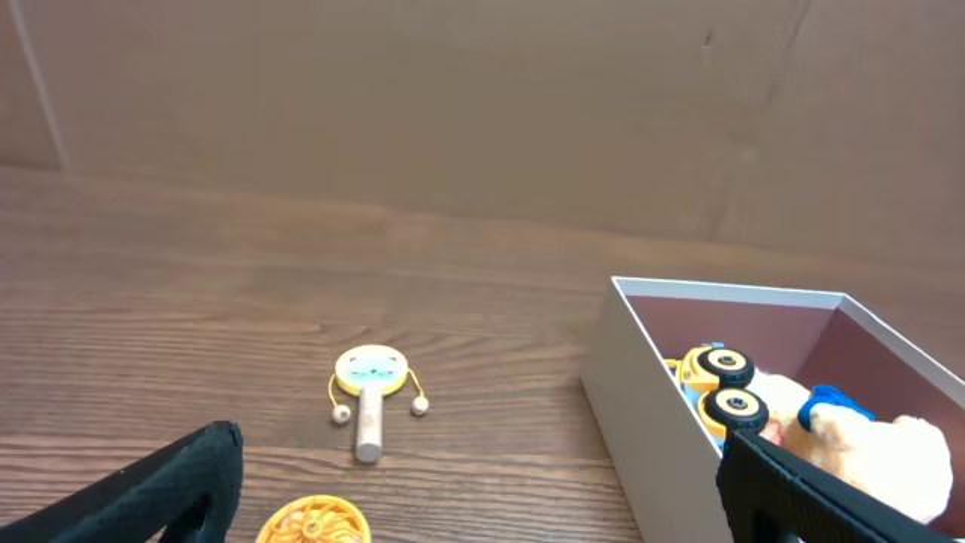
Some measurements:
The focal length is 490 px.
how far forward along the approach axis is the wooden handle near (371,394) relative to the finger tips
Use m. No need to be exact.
0.18 meters
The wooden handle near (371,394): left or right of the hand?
left
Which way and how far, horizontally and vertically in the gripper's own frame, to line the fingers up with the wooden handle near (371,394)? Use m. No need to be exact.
0.07 meters left / 0.14 meters down
